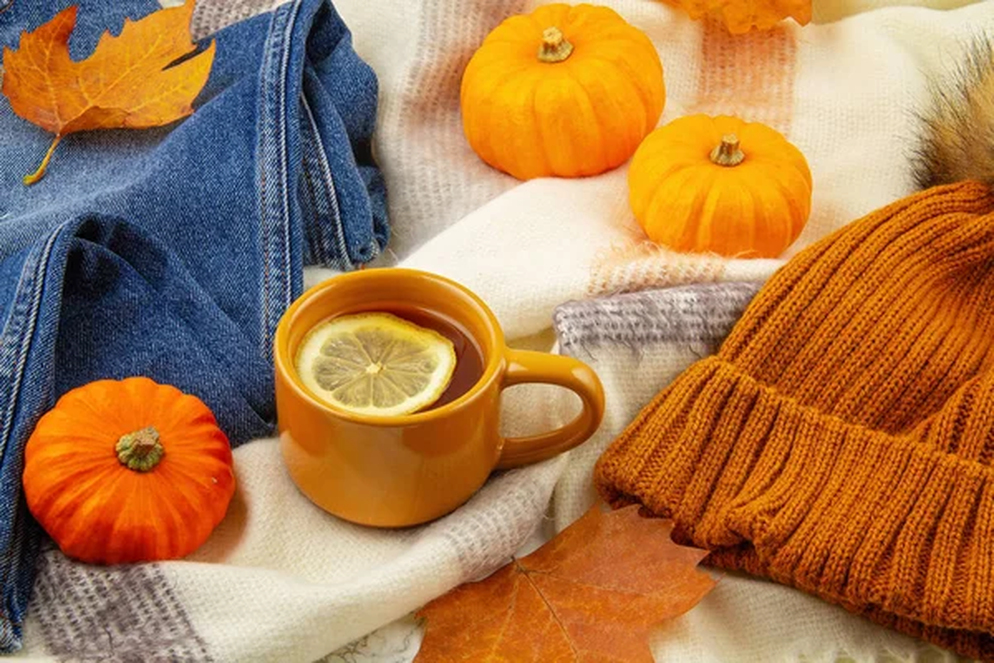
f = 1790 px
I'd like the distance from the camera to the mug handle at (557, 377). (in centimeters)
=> Its depth is about 65.9cm.
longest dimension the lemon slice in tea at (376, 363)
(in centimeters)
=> Probably 5.8cm.
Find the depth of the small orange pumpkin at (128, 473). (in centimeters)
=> 63.9cm or so.
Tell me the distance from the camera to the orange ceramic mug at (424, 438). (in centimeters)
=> Estimated at 63.8cm.
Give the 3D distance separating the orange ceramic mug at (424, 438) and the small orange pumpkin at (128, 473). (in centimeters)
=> Looks like 10.7cm.
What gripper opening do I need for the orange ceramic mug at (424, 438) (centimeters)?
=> It measures about 9.3cm.
